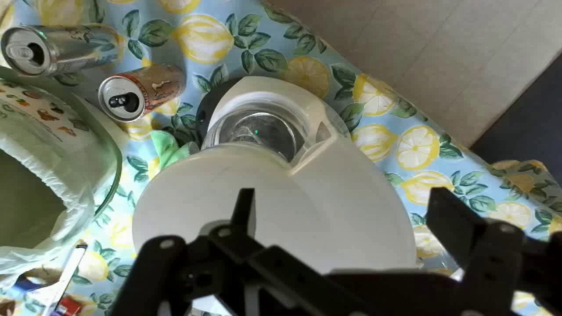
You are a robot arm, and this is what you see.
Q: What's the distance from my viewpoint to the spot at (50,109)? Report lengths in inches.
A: Its depth is about 17.4 inches.
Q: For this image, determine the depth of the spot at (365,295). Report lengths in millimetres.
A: Maybe 87 millimetres.
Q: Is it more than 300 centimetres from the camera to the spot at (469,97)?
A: Nope.
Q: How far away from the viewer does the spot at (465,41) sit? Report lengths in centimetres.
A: 114.7 centimetres.
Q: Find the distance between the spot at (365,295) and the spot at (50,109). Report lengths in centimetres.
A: About 50.2 centimetres.
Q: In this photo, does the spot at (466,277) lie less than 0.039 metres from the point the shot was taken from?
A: Nope.
